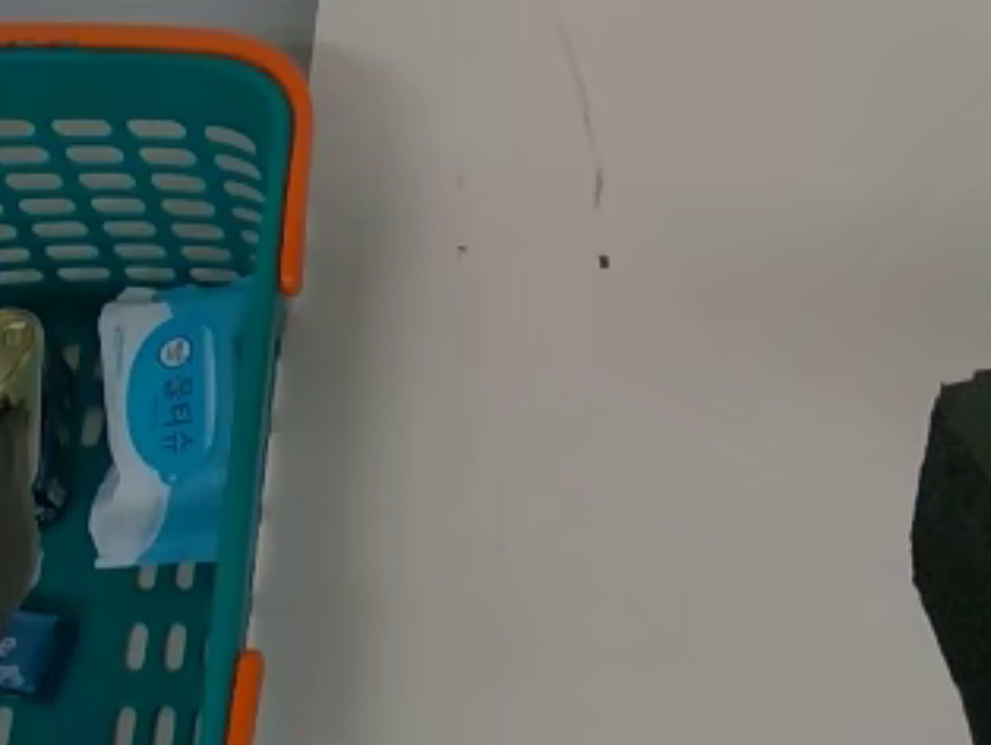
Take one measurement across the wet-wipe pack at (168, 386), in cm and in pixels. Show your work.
Physical size ~ 12.9 cm
Opposite edges: (159, 562), (173, 291)
Apparent size = sqrt((173 - 159)**2 + (562 - 291)**2) = 271 px
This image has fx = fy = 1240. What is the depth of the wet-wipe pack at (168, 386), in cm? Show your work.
Depth = focal length * physical size / apparent size = 1240 * 12.9 / 271 = 59.0 cm
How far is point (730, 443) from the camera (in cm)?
47.1
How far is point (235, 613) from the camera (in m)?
0.376
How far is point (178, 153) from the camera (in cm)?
54.8
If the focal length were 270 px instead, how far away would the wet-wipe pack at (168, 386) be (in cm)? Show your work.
Depth = focal length * physical size / apparent size = 270 * 12.9 / 271 = 12.9 cm
